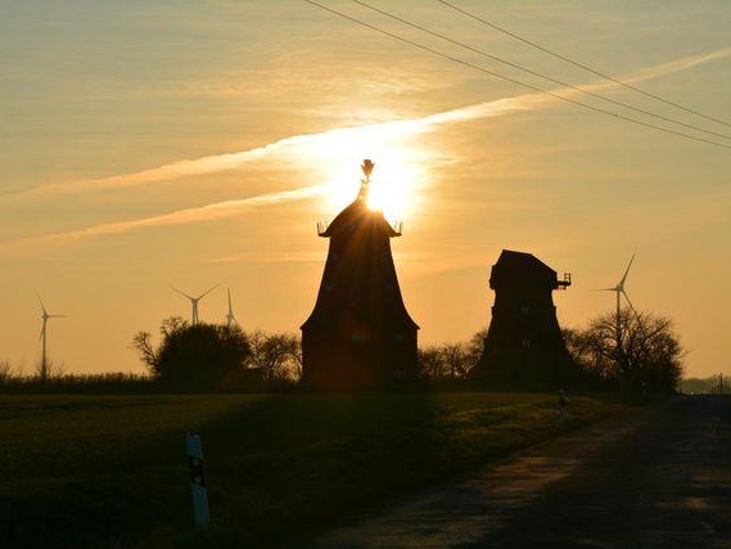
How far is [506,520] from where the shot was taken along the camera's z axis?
62.4ft

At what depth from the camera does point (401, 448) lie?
30166 mm

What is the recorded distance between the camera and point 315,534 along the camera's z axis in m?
17.9

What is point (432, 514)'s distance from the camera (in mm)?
19761

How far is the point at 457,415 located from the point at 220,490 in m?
24.0

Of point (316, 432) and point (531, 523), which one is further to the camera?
point (316, 432)

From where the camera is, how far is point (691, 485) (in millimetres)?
24027

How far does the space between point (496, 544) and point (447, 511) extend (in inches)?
141

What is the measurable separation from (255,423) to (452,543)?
28271 mm

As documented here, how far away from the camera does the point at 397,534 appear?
17724mm

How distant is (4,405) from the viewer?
68883mm

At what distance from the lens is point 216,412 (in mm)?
54880

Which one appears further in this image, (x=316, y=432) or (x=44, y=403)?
(x=44, y=403)

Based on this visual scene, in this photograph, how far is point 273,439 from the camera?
34978mm

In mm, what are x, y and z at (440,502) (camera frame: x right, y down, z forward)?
(1180, 3603, 21513)

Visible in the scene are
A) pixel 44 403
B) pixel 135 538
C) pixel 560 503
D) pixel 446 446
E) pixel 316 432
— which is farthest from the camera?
pixel 44 403

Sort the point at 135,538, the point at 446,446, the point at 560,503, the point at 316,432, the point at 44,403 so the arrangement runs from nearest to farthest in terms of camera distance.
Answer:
the point at 135,538
the point at 560,503
the point at 446,446
the point at 316,432
the point at 44,403

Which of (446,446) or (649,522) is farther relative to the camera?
(446,446)

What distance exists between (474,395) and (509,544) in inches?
2469

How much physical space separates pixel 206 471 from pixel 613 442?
15.8 meters

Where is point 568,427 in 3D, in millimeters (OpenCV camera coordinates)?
(6544, 4930, 43817)

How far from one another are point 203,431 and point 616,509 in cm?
2183

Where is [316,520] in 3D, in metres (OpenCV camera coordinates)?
(-0.70, 3.52, 19.45)
